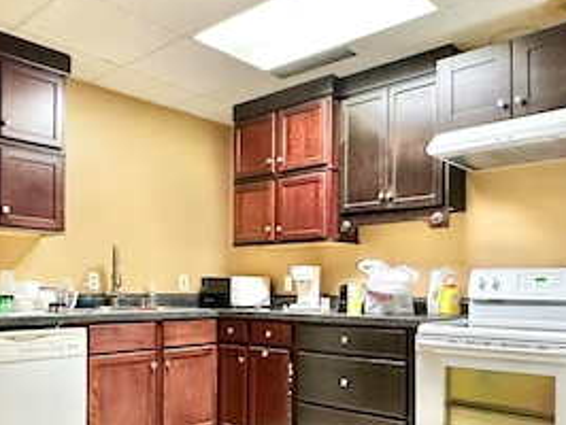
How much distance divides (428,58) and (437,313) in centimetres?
150

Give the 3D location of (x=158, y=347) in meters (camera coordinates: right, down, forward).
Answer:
(-0.78, 0.88, 3.45)

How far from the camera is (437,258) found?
3404mm

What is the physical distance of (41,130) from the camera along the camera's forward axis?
3.48 m

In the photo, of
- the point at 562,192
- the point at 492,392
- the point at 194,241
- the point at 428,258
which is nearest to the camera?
the point at 492,392

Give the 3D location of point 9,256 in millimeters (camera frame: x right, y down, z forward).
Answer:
(-1692, 306, 3544)

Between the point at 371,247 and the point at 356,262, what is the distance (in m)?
0.18

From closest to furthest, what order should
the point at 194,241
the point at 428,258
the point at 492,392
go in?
the point at 492,392 < the point at 428,258 < the point at 194,241

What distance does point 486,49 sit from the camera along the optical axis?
2930 mm

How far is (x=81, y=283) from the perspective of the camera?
385 centimetres

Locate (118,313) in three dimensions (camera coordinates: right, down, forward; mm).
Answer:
(-981, 633, 3318)

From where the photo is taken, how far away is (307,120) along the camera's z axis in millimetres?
3884

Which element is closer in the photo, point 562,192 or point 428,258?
point 562,192

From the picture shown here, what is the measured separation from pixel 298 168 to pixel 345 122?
17.8 inches

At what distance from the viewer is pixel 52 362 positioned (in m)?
2.97

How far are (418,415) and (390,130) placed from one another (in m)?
1.75

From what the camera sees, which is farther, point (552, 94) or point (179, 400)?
point (179, 400)

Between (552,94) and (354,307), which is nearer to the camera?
(552,94)

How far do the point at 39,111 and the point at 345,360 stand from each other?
7.65 feet

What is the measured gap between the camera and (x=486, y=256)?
10.3 feet

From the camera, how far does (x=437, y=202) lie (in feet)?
10.4

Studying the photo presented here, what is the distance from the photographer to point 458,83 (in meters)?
3.00

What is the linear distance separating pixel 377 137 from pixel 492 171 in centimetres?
74
